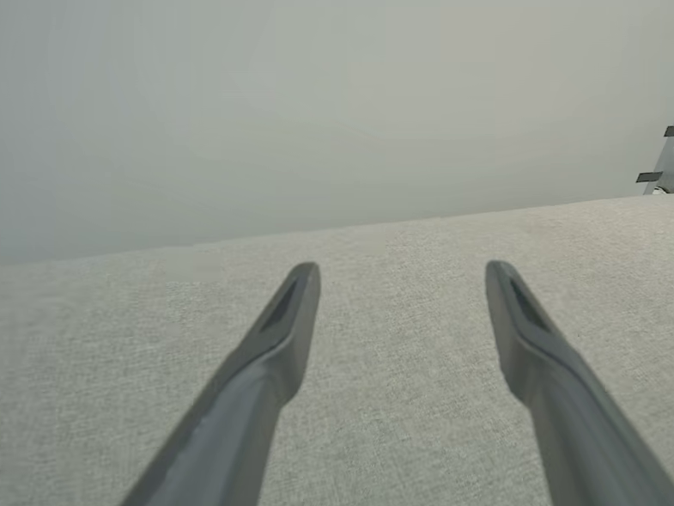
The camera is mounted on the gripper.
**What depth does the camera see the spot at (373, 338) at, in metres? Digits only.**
0.251

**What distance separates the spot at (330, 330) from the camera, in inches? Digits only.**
10.2

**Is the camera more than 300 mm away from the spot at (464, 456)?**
No

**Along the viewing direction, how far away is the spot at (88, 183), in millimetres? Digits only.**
533

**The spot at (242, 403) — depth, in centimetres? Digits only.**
7.2

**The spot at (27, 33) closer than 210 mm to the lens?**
No

